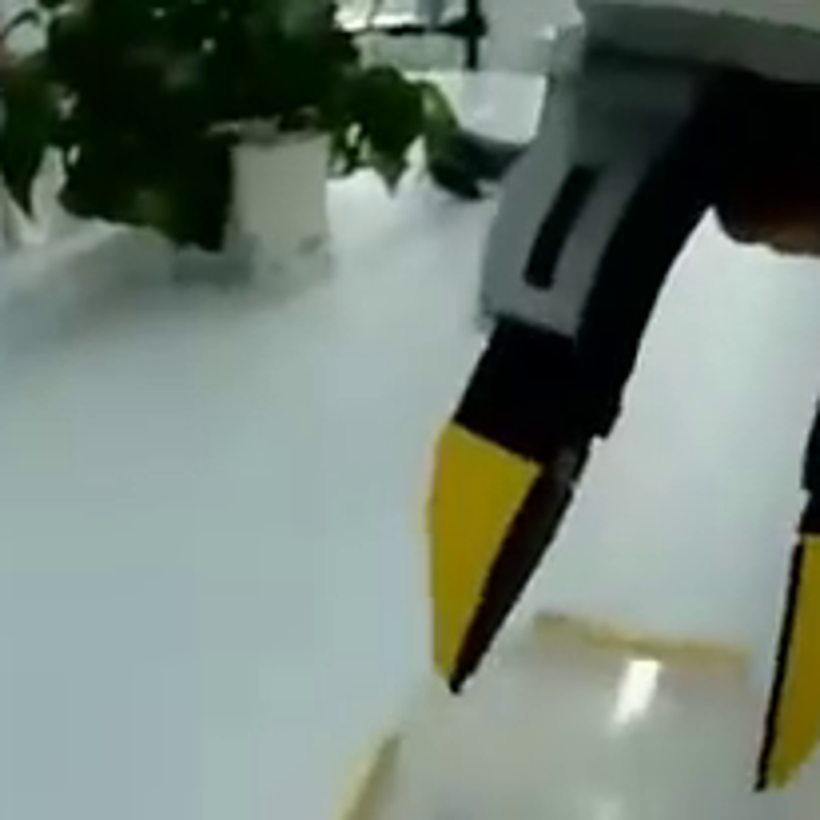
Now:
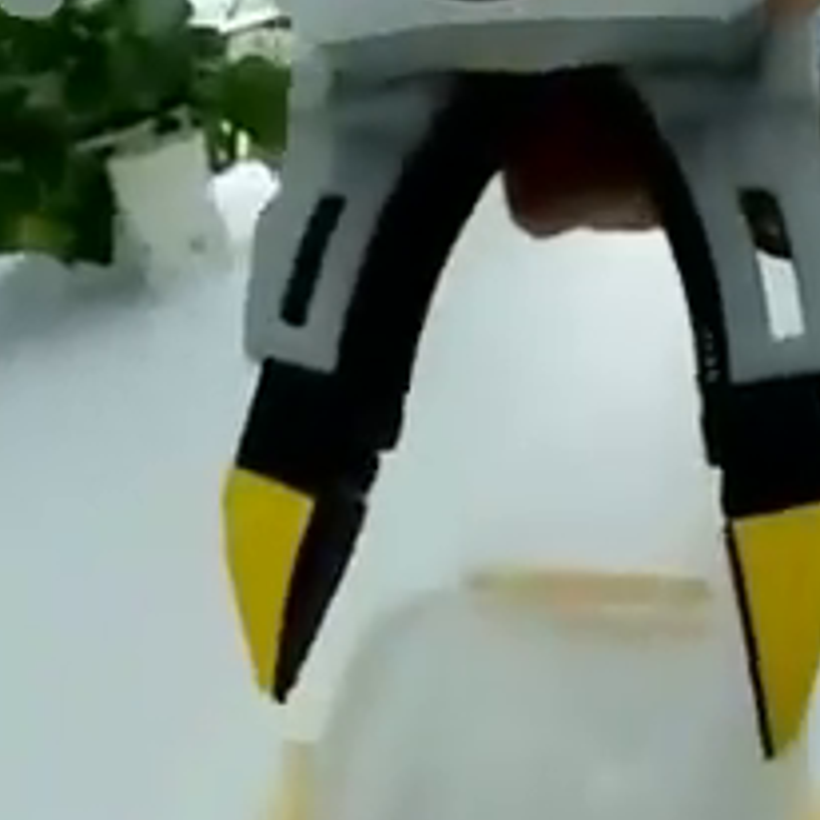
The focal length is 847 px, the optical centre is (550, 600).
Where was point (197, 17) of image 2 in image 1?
[338, 19]
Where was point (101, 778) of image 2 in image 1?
[164, 751]
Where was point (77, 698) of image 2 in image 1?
[148, 671]
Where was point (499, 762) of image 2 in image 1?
[553, 794]
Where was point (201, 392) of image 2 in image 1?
[297, 391]
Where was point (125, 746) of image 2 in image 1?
[191, 724]
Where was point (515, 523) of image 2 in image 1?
[592, 569]
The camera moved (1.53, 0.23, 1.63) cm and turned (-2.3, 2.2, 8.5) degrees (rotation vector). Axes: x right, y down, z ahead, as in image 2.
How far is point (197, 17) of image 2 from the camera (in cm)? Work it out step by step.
In image 1: (338, 19)
Lens distortion: too large to triangulate
Depth ≈ 47.9 cm
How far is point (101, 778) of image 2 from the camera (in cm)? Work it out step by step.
In image 1: (164, 751)
Lens distortion: too large to triangulate
Depth ≈ 26.2 cm
